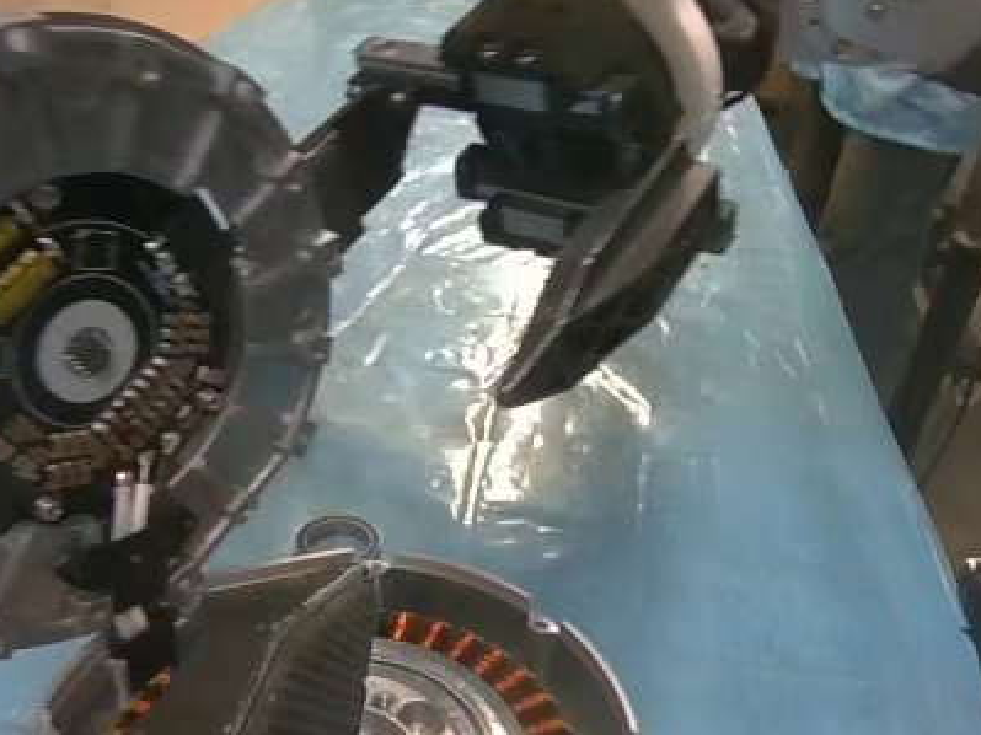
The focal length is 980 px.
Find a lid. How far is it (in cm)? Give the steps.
Location: (52, 256)
Edges: (54, 15), (54, 640)
Apparent size = 640 - 15 = 625 px
Actual size: about 8.4 cm
Depth = focal length * actual size / apparent size = 980 * 8.4 / 625 = 13.2 cm
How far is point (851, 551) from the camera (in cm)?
26.4
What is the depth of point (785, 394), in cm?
32.9
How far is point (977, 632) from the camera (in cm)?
9.8
